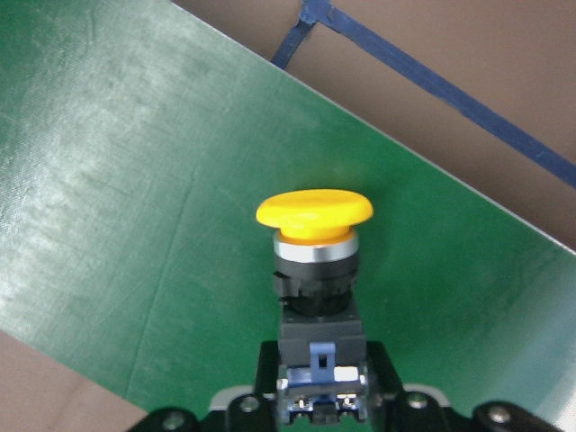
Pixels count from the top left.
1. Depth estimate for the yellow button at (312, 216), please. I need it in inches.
Depth: 5.4 in.
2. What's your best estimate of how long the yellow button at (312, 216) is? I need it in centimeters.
I'd guess 4.0 cm.
